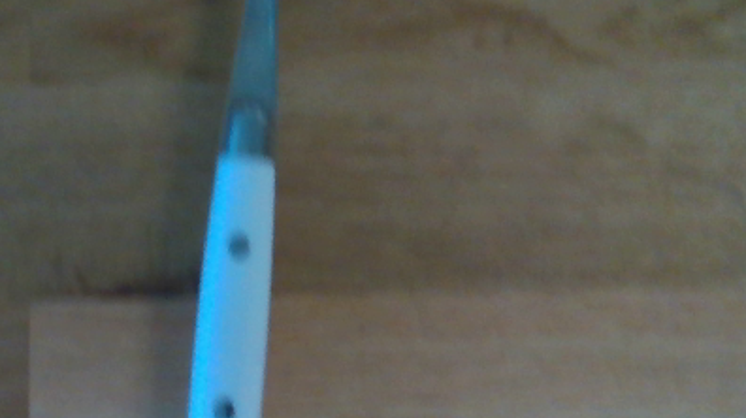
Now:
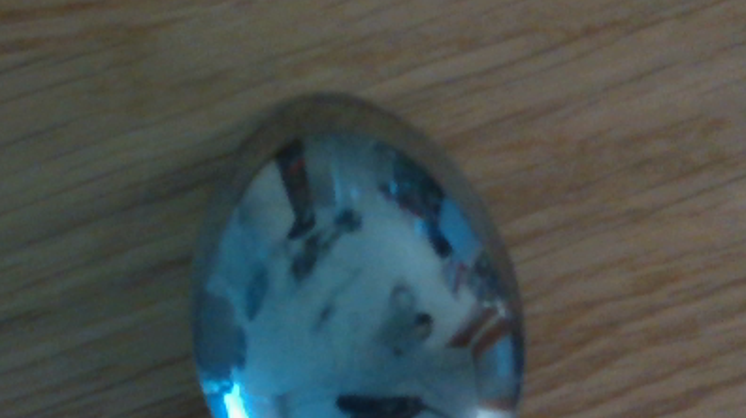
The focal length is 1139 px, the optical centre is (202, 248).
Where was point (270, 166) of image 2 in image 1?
out of view
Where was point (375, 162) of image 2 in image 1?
out of view
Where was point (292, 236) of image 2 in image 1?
out of view
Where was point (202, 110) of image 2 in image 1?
out of view
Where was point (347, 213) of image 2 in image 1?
out of view
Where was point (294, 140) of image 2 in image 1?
out of view
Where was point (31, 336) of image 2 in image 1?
out of view
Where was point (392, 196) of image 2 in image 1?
out of view
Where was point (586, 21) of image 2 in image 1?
out of view
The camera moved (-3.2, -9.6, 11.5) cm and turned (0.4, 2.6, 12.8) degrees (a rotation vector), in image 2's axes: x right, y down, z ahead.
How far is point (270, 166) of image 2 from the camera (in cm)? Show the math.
Match in image 1: out of view, so can't triangulate
Estimated depth ≈ 13.3 cm
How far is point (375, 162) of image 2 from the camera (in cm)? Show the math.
Match in image 1: out of view, so can't triangulate
Estimated depth ≈ 13.1 cm
